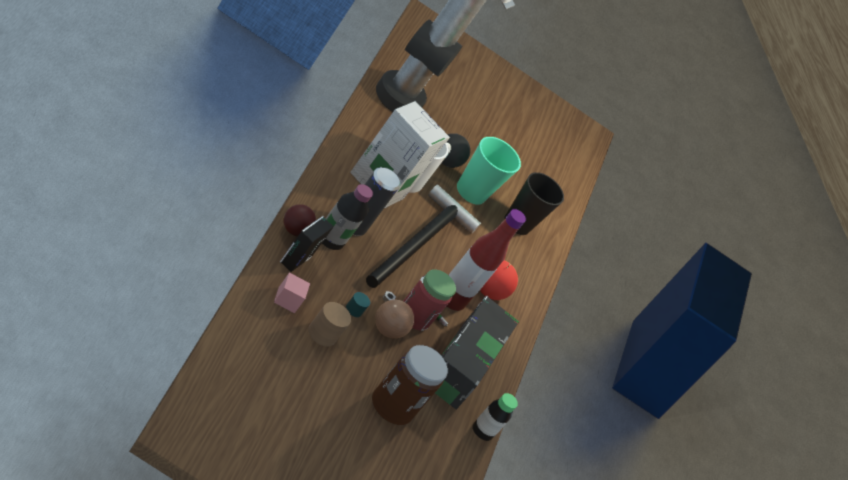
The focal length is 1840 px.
What's the camera's distance to the bottle at pixel (495,417)? In m, please. No need to be exact.
Answer:
3.1 m
What's the range from the camera to the cylinder at pixel (358,304)? In m, please. No need to be exact.
Answer:
3.1 m
Tell me how far into the scene the ball at pixel (457,151) sits, measured from the camera. In m, please. No need to be exact.
Answer:
3.5 m
